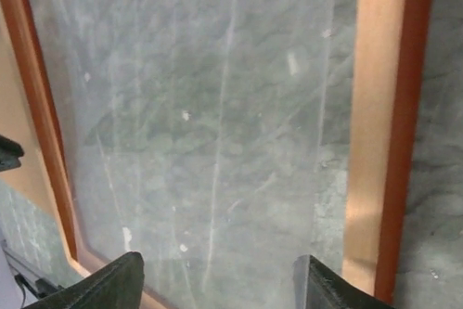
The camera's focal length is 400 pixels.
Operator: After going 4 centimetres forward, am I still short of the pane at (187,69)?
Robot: Yes.
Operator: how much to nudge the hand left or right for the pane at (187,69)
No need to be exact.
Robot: Left: 0.02 metres.
